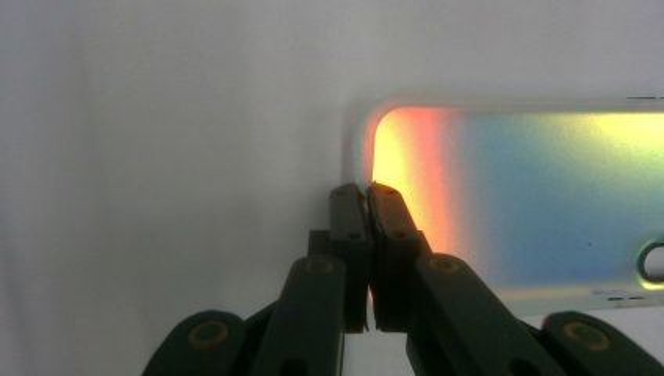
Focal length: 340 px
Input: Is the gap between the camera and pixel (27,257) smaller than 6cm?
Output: No.
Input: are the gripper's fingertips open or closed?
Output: closed
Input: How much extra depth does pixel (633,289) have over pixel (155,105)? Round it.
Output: About 3cm.
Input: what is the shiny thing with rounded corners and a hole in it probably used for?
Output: it looks like a phone case, which is used to protect a phone.
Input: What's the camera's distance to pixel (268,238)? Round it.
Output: About 12cm.
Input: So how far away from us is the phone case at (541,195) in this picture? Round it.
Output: About 11cm.
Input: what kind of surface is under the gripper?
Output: it's a plain, smooth surface that looks white or light grey.
